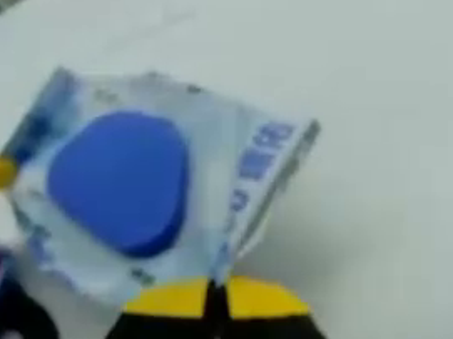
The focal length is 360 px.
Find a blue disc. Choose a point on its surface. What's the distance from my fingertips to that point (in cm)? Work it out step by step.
Where the fingertips would meet: at (238, 266), depth ≈ 12.8 cm
Blue disc: at (117, 177), depth ≈ 17.7 cm
Ahead = object depth - fingertip depth = 17.7 - 12.8 = 4.9 cm
Right of the fingertips ≈ -5.8 cm
Down from the fingertips ≈ -2.7 cm
Total distance = sqrt(ahead^2 + right^2 + down^2) = sqrt(4.9^2 + (-5.8)^2 + (-2.7)^2) = 8.1 cm
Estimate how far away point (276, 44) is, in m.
0.312
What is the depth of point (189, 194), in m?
0.156
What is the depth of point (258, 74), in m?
0.293
